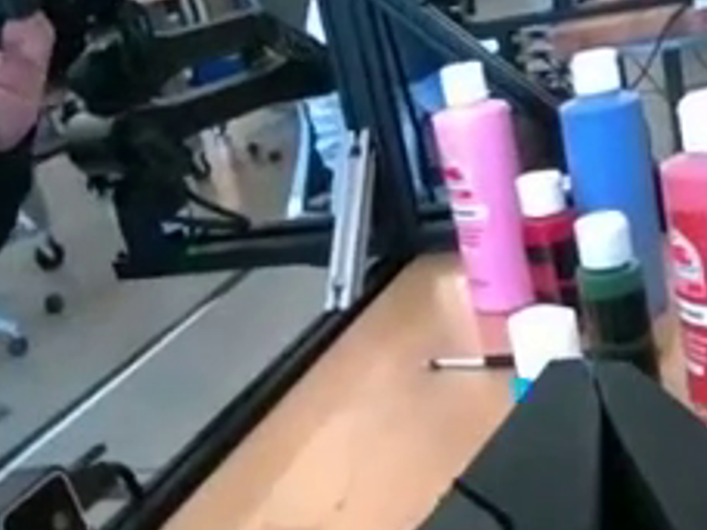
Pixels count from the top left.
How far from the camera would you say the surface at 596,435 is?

Roughly 8.3 centimeters

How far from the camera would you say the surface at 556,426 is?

Roughly 8.6 centimeters

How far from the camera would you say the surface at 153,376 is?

Roughly 303.3 centimeters

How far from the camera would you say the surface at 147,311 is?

Roughly 362.2 centimeters

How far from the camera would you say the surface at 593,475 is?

Roughly 7.7 centimeters

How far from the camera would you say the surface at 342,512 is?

Roughly 48.5 centimeters

